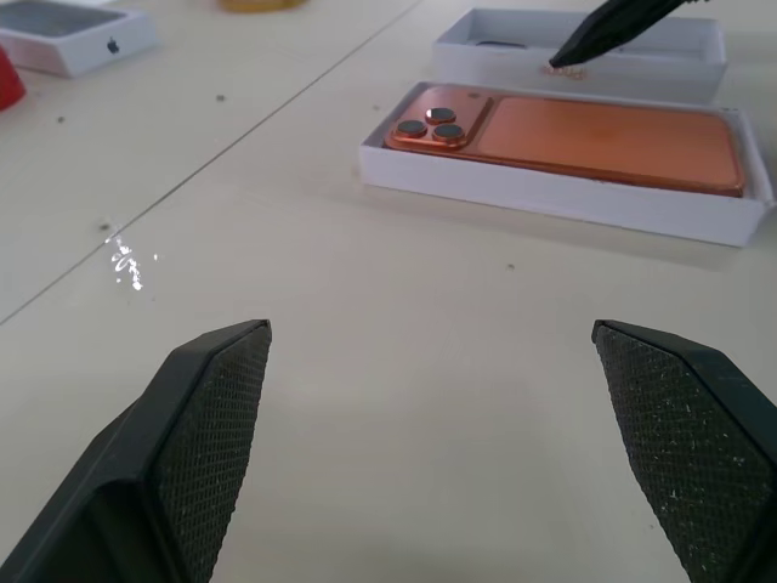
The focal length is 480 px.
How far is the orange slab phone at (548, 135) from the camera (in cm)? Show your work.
Physical size ≈ 15.7 cm
Edges: (398, 119), (737, 156)
Size in pixels = sqrt((737 - 398)^2 + (156 - 119)^2) = 341 px
Distance from the camera = focal length * physical size / size in pixels = 480 * 15.7 / 341 = 22.1 cm
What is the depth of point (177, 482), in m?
0.06
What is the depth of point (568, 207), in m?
0.21
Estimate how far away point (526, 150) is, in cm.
22.2
